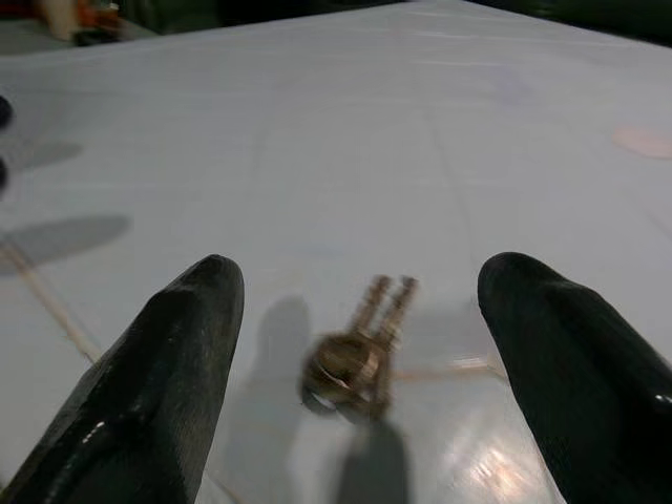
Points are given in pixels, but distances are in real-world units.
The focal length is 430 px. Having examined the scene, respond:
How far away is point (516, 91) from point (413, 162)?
16.9cm

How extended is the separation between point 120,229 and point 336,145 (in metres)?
0.123

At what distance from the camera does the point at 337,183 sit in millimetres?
213

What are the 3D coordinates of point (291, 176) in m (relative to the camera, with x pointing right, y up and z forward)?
(-0.022, 0.035, 0.212)

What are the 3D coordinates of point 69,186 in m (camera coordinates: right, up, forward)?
(-0.116, 0.027, 0.186)

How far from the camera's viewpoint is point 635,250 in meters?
0.200

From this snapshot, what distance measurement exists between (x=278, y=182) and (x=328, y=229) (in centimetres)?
4.1

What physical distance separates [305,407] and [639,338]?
8.8 cm

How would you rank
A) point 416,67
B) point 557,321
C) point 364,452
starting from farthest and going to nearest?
point 416,67
point 364,452
point 557,321

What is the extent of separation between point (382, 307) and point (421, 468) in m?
0.056

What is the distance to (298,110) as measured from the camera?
0.270 meters

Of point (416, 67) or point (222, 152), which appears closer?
point (222, 152)

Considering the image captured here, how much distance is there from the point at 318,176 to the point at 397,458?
5.45 inches

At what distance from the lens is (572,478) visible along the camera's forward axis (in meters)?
0.069

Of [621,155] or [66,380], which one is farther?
[621,155]

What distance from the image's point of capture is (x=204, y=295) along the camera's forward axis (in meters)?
0.077

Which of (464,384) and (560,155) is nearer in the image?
(464,384)

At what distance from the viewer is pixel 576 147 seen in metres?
0.278

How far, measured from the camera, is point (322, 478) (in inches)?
4.34

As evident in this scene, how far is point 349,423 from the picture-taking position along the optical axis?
0.402 ft

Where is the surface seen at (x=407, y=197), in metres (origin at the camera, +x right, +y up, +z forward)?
(0.036, 0.024, 0.210)

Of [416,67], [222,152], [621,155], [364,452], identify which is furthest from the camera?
[416,67]

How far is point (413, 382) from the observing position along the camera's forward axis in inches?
5.30
